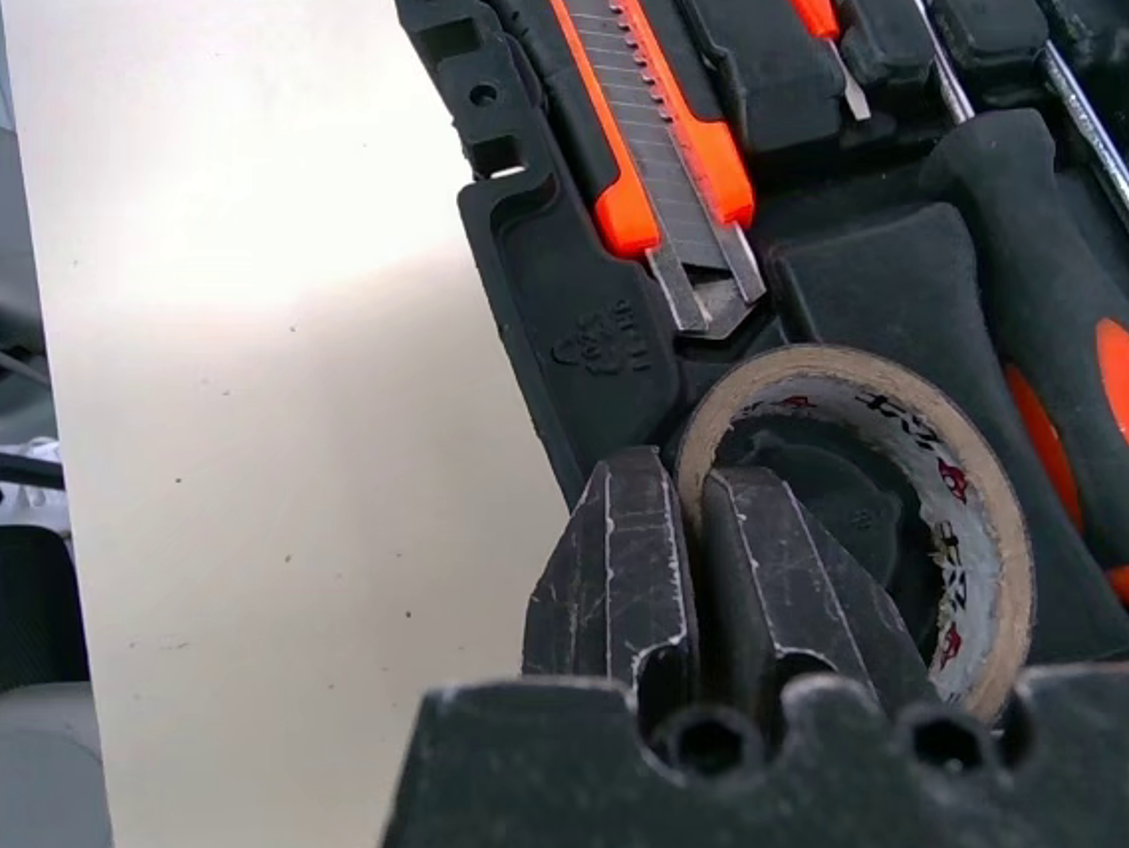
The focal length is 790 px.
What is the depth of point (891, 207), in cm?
15.2
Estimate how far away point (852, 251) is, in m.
0.135
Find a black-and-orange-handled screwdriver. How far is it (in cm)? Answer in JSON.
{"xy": [1106, 410], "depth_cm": 12.8}
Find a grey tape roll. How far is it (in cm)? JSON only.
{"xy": [895, 410], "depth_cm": 12.2}
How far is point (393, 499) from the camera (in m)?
0.143
